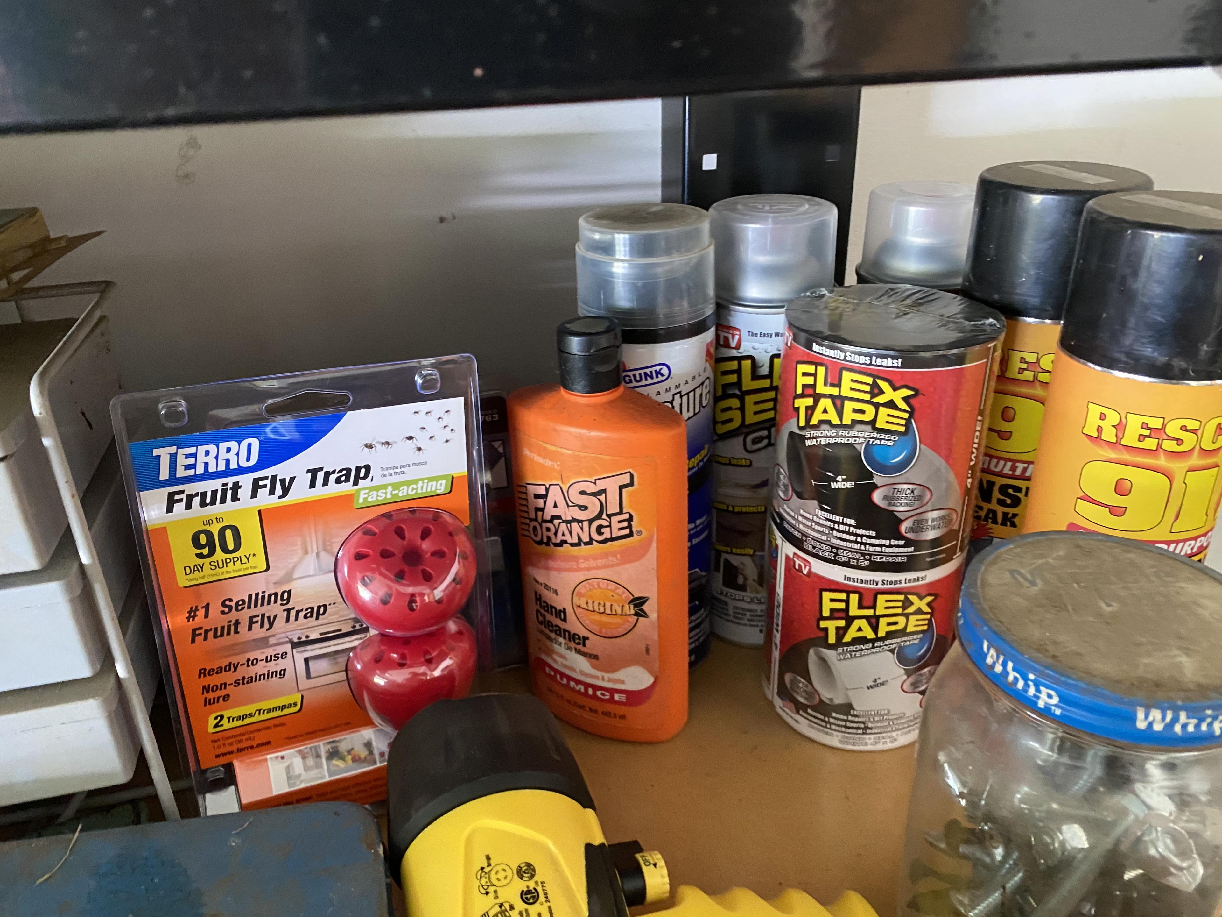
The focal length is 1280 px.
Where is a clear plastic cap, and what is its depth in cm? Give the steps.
Location: (645, 264)
Endpoints: (577, 257), (711, 272)
Span in pixels = sqrt((711 - 577)**2 + (272 - 257)**2) = 135 px
Physical span ~ 6.5 cm
Distance = focal length * physical span / span in pixels = 1280 * 6.5 / 135 = 61.6 cm
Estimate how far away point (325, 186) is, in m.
0.710
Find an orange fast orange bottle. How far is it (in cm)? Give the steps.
Location: (604, 541)
Endpoints: (582, 321), (626, 739)
Span in pixels = sqrt((626 - 582)**2 + (739 - 321)**2) = 420 px
Physical span ~ 19.7 cm
Distance = focal length * physical span / span in pixels = 1280 * 19.7 / 420 = 60.0 cm
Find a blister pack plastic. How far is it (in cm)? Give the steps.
Location: (309, 565)
Endpoints: (280, 803), (335, 371)
Span in pixels = sqrt((335 - 280)**2 + (803 - 371)**2) = 435 px
Physical span ~ 19.6 cm
Distance = focal length * physical span / span in pixels = 1280 * 19.6 / 435 = 57.7 cm
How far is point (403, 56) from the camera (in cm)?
38.2
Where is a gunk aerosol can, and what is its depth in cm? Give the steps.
Location: (661, 340)
Endpoints: (635, 204), (705, 656)
Span in pixels = sqrt((705 - 635)**2 + (656 - 204)**2) = 457 px
Physical span ~ 21.9 cm
Distance = focal length * physical span / span in pixels = 1280 * 21.9 / 457 = 61.3 cm
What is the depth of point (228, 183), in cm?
69.8
